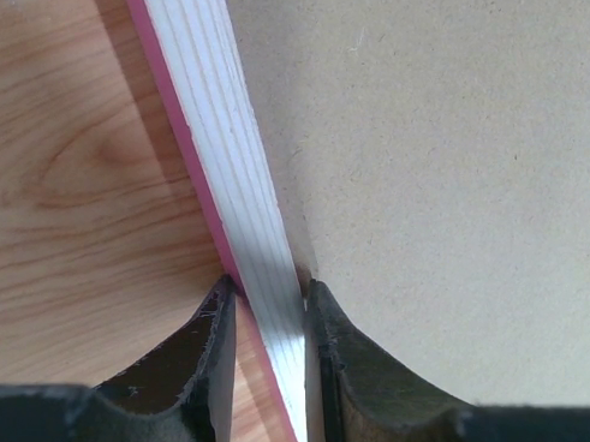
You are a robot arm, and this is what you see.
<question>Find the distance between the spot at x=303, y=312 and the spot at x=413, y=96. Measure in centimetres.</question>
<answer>6.9 cm.</answer>
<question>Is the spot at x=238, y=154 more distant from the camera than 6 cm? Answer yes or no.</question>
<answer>Yes.</answer>
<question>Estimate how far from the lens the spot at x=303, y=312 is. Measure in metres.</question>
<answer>0.155 m.</answer>
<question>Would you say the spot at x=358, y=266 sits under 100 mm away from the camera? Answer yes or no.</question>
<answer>No.</answer>
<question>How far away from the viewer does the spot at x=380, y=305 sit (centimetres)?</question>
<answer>17.8 cm.</answer>
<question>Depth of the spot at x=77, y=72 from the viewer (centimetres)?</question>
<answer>10.7 cm.</answer>
